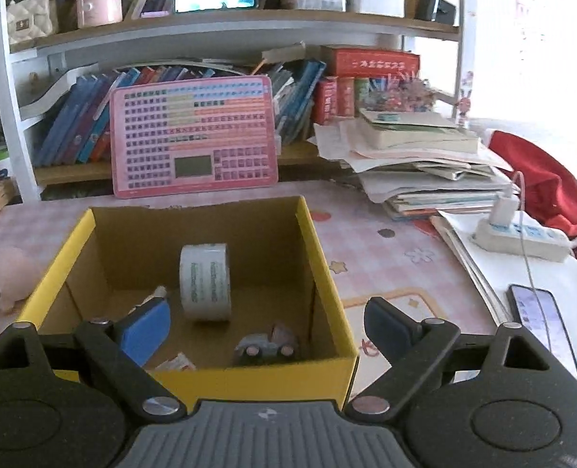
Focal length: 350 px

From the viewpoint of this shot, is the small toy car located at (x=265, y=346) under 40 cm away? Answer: Yes
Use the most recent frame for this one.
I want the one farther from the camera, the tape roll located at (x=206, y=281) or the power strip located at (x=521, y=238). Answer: The power strip is further away.
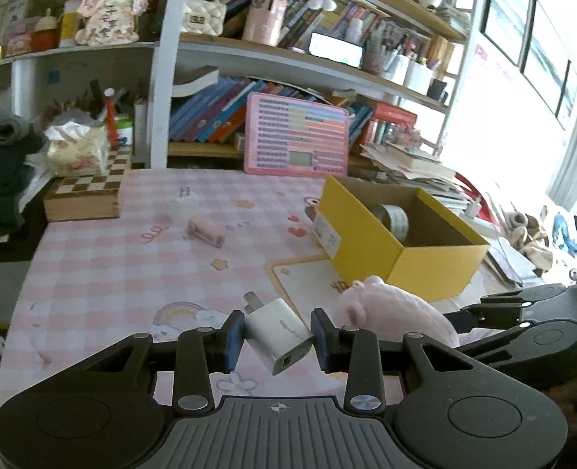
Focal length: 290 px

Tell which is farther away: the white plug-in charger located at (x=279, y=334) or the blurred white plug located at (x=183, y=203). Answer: The blurred white plug is further.
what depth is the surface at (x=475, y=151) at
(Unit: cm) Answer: I'd estimate 149.3 cm.
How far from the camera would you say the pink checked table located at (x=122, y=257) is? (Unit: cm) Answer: Close to 37.7 cm.
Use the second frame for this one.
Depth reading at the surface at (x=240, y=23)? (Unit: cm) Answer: Maybe 58.7 cm.
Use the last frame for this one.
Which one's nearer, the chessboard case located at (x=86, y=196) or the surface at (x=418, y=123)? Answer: The chessboard case located at (x=86, y=196), it seems.
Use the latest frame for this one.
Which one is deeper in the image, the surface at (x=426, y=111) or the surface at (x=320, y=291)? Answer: The surface at (x=426, y=111) is farther.
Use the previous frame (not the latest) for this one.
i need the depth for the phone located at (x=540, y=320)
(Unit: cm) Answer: I'd estimate 33.6 cm.
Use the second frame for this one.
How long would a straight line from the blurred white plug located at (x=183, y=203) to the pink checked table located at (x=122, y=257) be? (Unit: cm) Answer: Somewhere around 13.4 cm.
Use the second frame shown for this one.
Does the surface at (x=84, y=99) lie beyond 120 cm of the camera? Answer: No
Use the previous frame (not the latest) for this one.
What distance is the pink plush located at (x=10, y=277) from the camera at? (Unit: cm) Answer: Around 33.3 cm.
